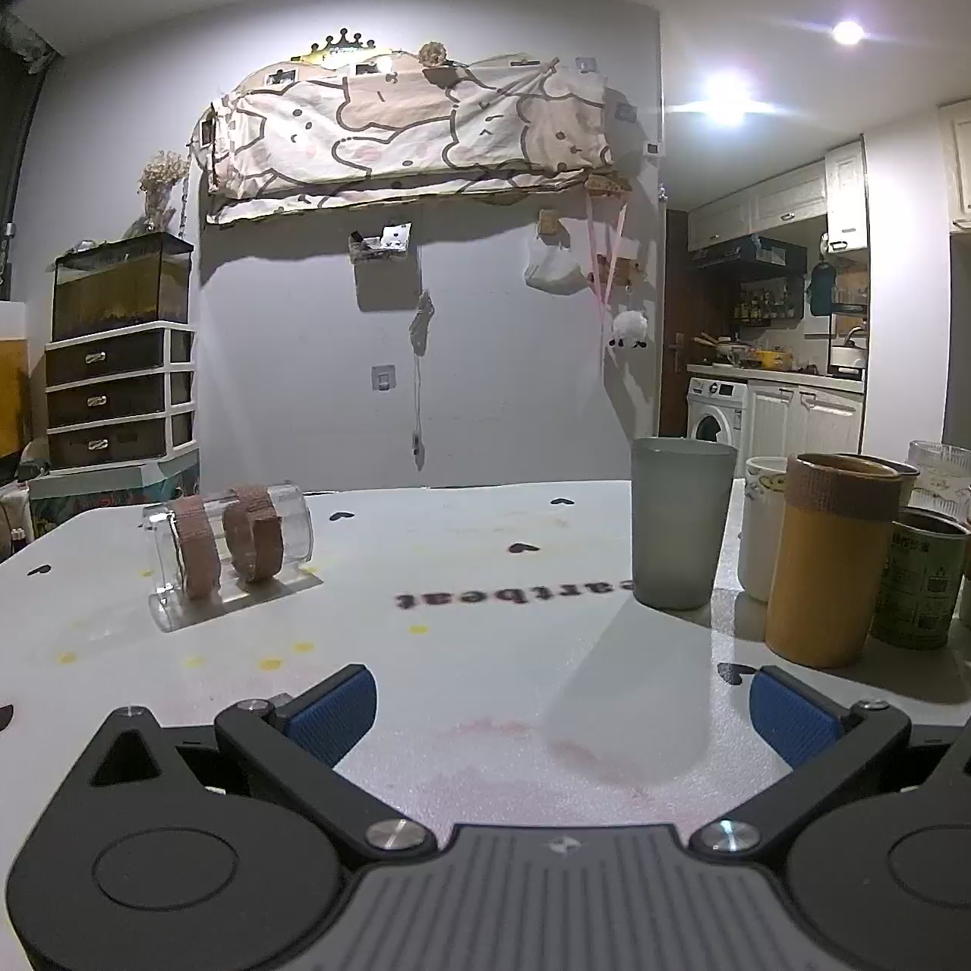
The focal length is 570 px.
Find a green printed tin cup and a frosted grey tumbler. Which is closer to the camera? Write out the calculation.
Green printed tin cup: pixel (920, 585), depth ≈ 31.7 cm
Frosted grey tumbler: pixel (679, 479), depth ≈ 36.0 cm
Comparison: 31.7 < 36.0
Closer to the camera: green printed tin cup
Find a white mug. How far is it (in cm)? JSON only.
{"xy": [764, 472], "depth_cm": 37.5}
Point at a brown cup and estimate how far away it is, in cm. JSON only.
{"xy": [840, 502], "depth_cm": 28.2}
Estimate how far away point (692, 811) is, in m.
0.206
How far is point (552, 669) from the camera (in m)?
0.314
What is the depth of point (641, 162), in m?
1.170
